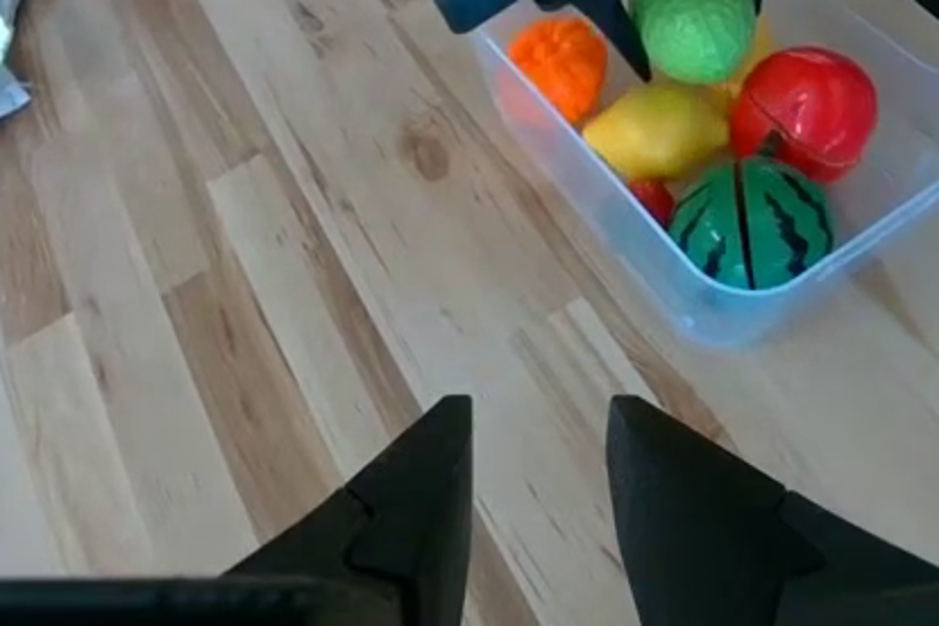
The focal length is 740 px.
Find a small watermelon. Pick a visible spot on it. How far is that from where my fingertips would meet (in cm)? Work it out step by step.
Where the fingertips would meet: at (555, 435), depth ≈ 11.0 cm
Small watermelon: at (749, 230), depth ≈ 27.5 cm
Ahead = object depth - fingertip depth = 27.5 - 11.0 = 16.5 cm
Right of the fingertips ≈ 8.8 cm
Down from the fingertips ≈ -4.8 cm
Total distance = √(ahead² + right² + down²) = √(16.5² + 8.8² + (-4.8)²) = 19.3 cm
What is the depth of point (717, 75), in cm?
28.7
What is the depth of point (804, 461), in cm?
29.0
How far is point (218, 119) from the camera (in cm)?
40.6
